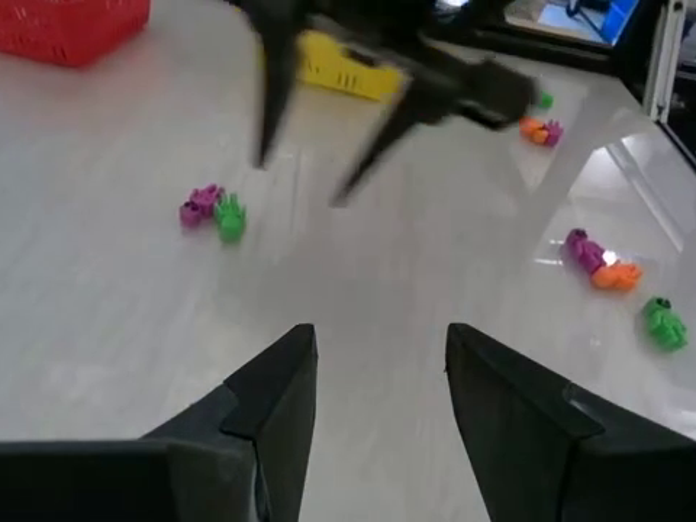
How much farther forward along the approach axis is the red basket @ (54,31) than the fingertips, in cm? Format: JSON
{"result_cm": 31.3}
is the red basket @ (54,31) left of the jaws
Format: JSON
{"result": true}
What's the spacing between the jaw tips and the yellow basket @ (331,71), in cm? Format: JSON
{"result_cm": 36.6}
